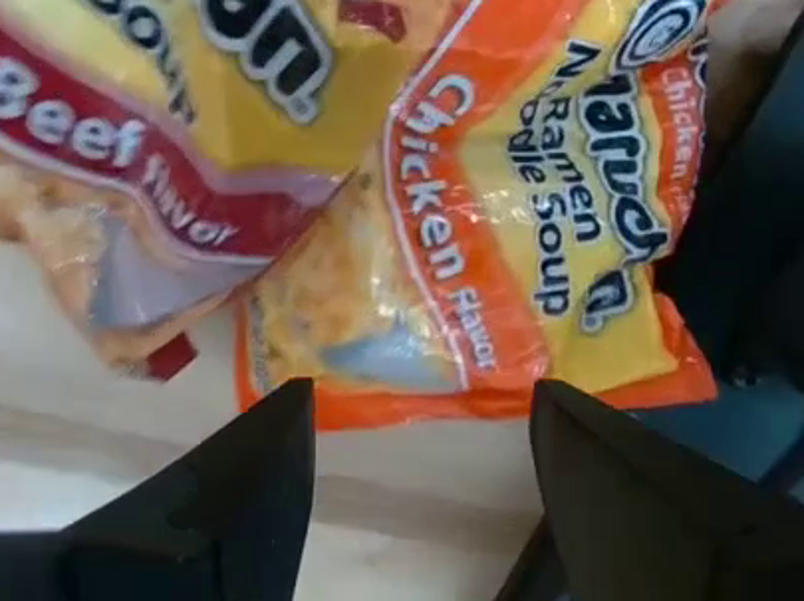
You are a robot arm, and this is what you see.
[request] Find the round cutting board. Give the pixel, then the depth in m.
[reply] I can't find the round cutting board in this picture.
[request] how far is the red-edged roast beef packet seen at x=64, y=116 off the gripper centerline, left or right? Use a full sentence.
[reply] With respect to the gripper tips, the lateral displacement of the red-edged roast beef packet seen at x=64, y=116 is 0.061 metres to the left.
